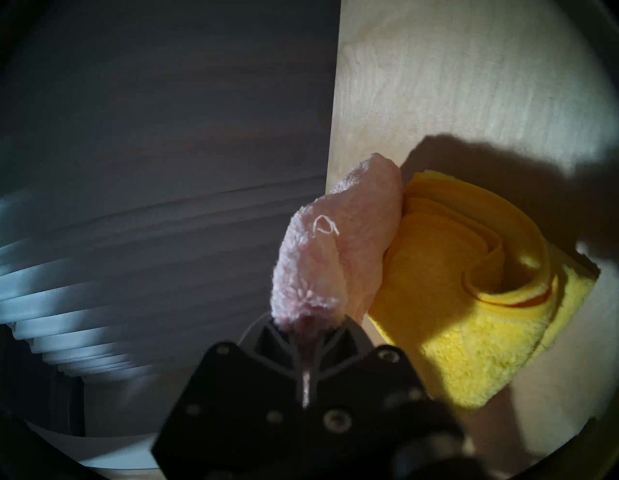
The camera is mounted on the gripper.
the spot at pixel (297, 142) distance from lens = 93 centimetres
the spot at pixel (297, 142) ↔ the spot at pixel (153, 321) distance = 139 centimetres
far object the spot at pixel (164, 371) vs the spot at pixel (401, 340) = the spot at pixel (164, 371)
the spot at pixel (153, 321) depth = 140 centimetres
camera-to-spot at pixel (453, 111) distance = 16 centimetres
depth at the spot at pixel (445, 59) = 15 centimetres
the spot at pixel (401, 340) distance from the spot at pixel (423, 223) = 11 centimetres
